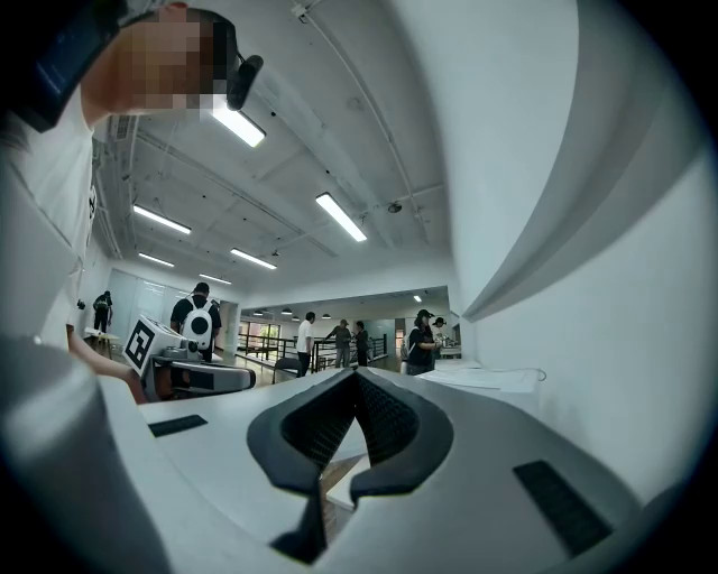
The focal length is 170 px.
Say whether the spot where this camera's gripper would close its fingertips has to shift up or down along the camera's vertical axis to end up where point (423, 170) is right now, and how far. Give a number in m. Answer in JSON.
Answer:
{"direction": "up", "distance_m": 1.559}

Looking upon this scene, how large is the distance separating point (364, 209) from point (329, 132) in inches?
56.88

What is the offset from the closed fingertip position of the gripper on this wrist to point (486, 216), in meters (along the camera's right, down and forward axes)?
(0.688, -0.422, 0.633)

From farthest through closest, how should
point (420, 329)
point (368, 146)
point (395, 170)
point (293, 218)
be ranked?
point (293, 218), point (420, 329), point (395, 170), point (368, 146)

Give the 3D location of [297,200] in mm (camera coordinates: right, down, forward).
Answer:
(-1082, -1545, 2754)

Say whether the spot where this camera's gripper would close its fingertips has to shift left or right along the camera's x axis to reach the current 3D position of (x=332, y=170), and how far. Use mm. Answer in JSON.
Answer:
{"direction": "left", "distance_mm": 354}

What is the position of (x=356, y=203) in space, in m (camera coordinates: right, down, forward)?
(-0.036, -1.419, 2.731)

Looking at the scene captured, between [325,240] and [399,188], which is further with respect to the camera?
[325,240]

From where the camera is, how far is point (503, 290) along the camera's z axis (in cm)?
103.5

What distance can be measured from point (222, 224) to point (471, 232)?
15.743ft

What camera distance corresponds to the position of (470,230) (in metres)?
1.178

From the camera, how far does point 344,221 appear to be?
255.6cm

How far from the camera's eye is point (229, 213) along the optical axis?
300.0cm

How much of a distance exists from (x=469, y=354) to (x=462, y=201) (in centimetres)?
266.6

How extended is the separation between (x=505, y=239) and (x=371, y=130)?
1.905 m

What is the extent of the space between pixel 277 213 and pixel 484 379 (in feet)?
12.418

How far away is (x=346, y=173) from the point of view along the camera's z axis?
2.140 m

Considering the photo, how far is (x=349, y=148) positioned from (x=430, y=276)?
2811 mm

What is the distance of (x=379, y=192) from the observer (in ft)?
8.088

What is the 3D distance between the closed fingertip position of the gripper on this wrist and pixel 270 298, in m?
5.993

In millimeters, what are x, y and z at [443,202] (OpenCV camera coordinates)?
(1347, -1325, 2351)

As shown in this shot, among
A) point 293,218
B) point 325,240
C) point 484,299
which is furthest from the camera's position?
point 325,240

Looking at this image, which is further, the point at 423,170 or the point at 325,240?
the point at 325,240

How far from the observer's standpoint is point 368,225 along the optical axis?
3.359 metres

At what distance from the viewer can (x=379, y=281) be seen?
3981 millimetres

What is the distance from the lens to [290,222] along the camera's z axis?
335.7 centimetres

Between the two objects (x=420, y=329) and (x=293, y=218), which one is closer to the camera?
(x=420, y=329)
